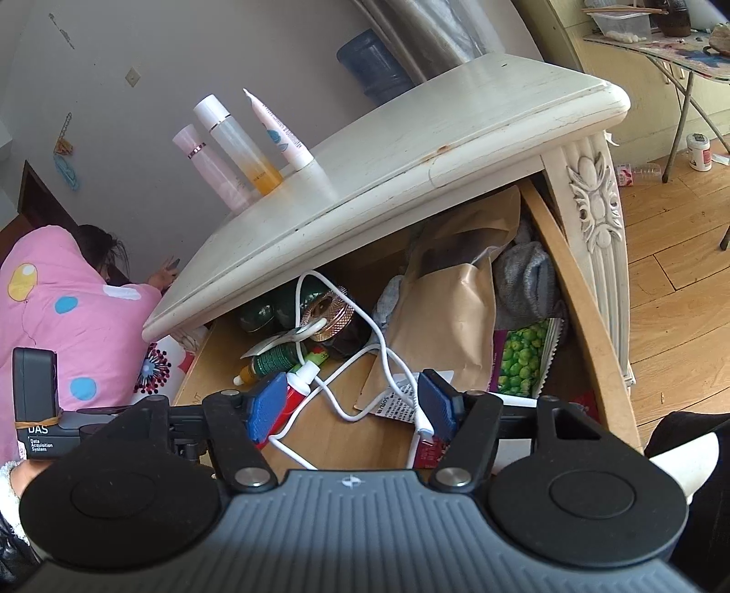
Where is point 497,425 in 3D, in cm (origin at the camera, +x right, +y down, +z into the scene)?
(3.7, 3.2, 7.8)

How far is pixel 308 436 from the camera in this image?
267mm

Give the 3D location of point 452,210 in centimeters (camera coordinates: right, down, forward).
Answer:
(8.9, -8.1, 29.4)

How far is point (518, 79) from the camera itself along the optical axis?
0.729 ft

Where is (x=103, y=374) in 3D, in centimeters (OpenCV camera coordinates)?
(-46.9, 14.0, 50.2)

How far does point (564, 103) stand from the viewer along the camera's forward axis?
0.149 meters

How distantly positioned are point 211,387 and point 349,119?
1.215 metres

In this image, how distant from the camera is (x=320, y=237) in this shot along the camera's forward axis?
9.64 inches

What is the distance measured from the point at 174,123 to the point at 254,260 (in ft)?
5.210

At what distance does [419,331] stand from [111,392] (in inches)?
23.24

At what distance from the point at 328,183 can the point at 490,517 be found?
286 millimetres

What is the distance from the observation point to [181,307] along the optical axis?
34.7cm

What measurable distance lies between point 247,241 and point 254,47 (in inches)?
49.42

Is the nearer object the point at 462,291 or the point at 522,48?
the point at 462,291

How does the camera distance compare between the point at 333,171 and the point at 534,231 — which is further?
the point at 333,171

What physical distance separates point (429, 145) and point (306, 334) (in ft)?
0.578

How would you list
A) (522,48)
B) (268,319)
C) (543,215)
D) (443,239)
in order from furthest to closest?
(522,48), (268,319), (443,239), (543,215)

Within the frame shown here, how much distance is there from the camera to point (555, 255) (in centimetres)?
17.1

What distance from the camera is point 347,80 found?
3.704 feet

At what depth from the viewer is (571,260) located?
16.2 centimetres

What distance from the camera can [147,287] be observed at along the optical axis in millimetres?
737

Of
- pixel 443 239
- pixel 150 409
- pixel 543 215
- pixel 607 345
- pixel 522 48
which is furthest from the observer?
pixel 522 48

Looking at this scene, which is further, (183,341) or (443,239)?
(183,341)
